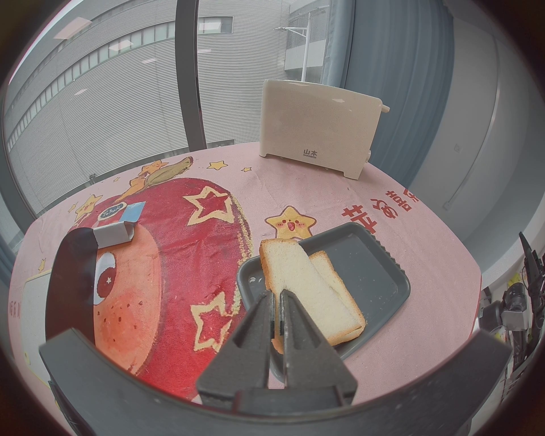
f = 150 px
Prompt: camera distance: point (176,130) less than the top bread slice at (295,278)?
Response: No

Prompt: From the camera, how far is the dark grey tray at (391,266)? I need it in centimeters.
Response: Its depth is about 13.5 centimeters.

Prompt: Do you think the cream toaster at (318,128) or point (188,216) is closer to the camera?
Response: Looks like point (188,216).

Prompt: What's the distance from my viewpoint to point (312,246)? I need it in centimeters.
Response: Approximately 15.0 centimeters.

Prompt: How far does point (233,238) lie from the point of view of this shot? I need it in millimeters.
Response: I'd say 163 millimeters.

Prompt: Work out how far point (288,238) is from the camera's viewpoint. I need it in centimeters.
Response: Close to 16.9 centimeters.

